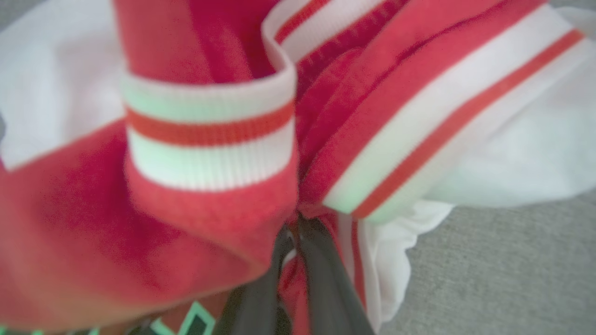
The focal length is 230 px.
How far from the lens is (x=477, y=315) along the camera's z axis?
0.09 m

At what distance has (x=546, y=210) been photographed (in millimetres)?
89

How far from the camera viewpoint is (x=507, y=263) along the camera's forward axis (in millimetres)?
88

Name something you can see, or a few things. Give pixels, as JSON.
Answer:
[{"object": "striped band", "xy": [209, 135]}]

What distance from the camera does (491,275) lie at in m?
0.09

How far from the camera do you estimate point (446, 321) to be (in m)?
0.09

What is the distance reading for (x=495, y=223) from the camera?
0.09m

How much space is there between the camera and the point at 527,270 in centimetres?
8.8

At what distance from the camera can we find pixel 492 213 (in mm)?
89
